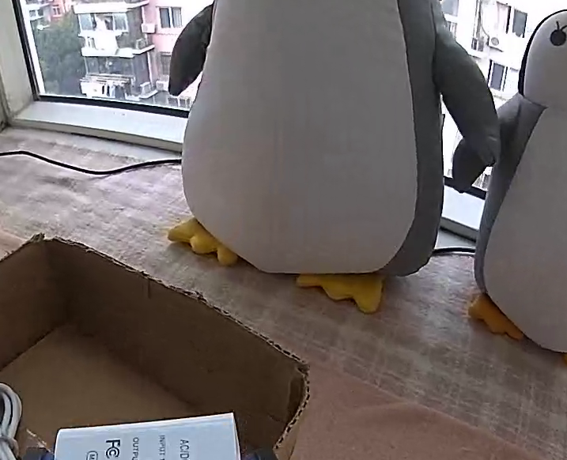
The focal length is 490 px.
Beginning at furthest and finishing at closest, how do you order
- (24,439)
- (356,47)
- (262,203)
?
(262,203) > (356,47) > (24,439)

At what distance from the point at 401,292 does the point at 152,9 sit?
33.9 cm

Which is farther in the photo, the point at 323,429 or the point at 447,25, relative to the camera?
the point at 447,25

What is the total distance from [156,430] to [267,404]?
101 millimetres

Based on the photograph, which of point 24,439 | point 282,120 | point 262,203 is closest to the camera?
point 24,439

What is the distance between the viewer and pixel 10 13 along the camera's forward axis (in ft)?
1.507

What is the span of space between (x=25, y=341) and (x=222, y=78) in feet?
0.632

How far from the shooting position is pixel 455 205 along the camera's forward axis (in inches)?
15.30

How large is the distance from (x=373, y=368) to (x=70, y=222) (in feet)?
0.835

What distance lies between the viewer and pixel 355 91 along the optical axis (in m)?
0.256

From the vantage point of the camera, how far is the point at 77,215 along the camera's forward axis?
37.0cm

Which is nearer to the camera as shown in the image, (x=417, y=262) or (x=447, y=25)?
(x=447, y=25)

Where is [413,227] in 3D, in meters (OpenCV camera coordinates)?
(0.080, -0.004, 0.294)

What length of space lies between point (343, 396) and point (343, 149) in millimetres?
132

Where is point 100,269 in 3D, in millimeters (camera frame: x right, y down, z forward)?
(-90, 19, 229)

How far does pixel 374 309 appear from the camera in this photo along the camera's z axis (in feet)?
0.997

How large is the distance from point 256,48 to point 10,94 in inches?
15.15

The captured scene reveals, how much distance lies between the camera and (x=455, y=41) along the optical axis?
0.261m

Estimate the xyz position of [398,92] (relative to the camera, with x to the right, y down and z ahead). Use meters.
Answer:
(0.065, -0.076, 0.257)

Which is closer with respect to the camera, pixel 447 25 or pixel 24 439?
pixel 24 439

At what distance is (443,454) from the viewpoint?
0.736ft

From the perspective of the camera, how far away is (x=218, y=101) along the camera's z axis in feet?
0.947

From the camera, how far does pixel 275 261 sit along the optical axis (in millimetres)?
312
